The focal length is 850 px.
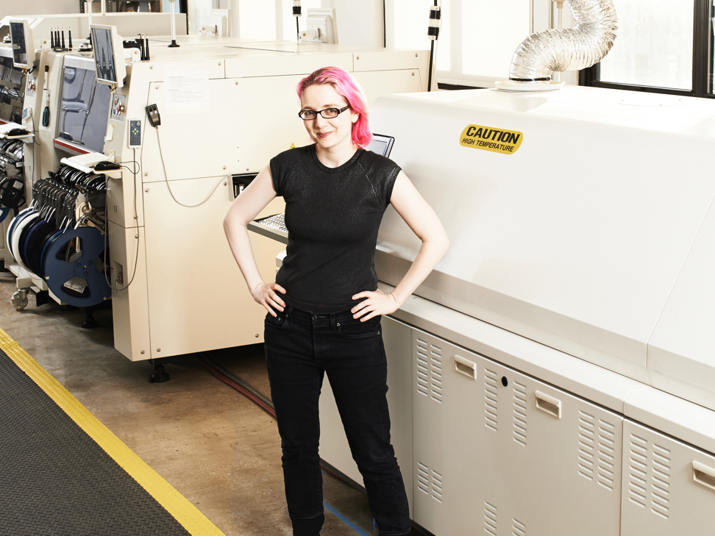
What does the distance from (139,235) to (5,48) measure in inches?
100

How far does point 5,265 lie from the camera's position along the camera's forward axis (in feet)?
18.9

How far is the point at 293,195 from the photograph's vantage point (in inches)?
84.7

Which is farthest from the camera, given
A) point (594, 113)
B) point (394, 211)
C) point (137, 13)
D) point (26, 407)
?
point (137, 13)

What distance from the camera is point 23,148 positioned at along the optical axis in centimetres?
505

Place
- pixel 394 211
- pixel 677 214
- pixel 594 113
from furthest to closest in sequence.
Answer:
pixel 394 211, pixel 594 113, pixel 677 214

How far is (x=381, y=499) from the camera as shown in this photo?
232 cm

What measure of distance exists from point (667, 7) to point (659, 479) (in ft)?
9.37

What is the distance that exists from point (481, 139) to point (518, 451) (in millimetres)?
796

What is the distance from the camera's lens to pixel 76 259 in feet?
13.0

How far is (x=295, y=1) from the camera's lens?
15.2 ft

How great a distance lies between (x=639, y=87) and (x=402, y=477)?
2.38m

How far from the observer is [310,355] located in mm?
2212

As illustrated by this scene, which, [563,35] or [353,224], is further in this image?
[563,35]

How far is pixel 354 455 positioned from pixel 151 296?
1.74 m

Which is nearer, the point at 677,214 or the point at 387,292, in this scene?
the point at 677,214

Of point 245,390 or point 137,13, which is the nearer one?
point 245,390

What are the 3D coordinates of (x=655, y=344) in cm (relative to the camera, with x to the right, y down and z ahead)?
(57, 15, 163)

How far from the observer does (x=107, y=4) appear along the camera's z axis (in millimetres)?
9209

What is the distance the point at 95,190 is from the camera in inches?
153

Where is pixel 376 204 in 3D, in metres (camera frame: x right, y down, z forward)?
(0.05, -0.16, 2.12)

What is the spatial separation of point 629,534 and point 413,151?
3.93 feet

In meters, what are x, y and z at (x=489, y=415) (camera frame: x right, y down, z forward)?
(0.32, 0.36, 2.06)
